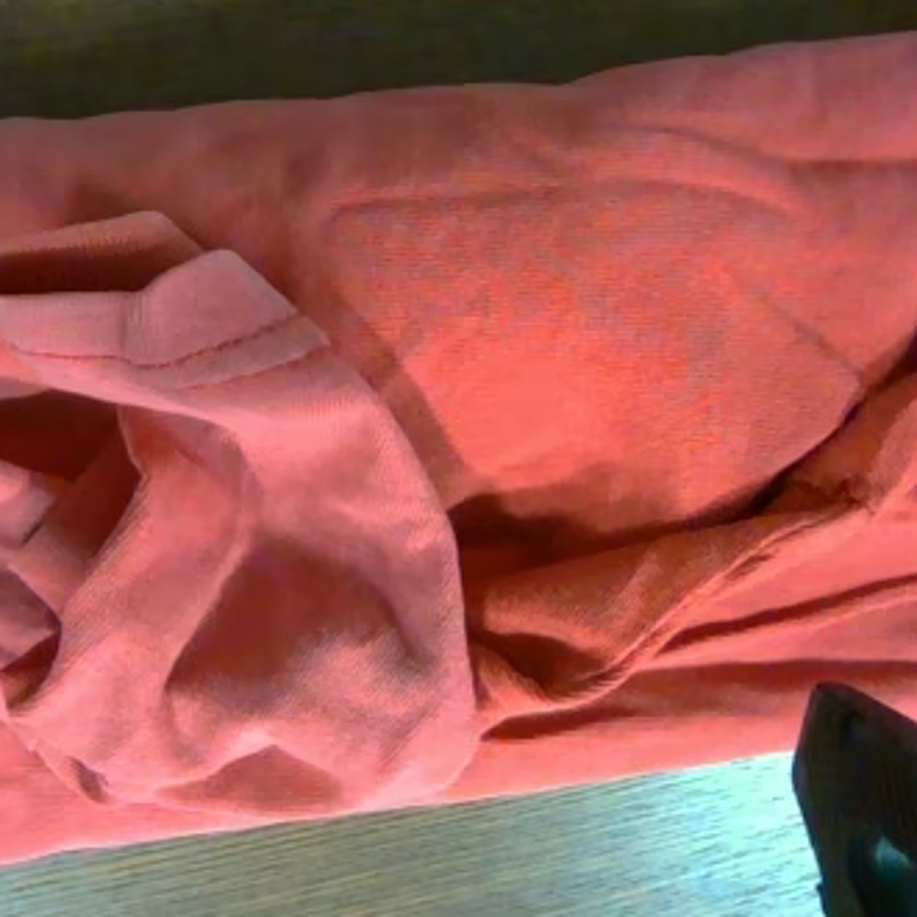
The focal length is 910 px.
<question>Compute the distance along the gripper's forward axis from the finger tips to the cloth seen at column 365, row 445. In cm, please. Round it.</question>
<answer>5</answer>
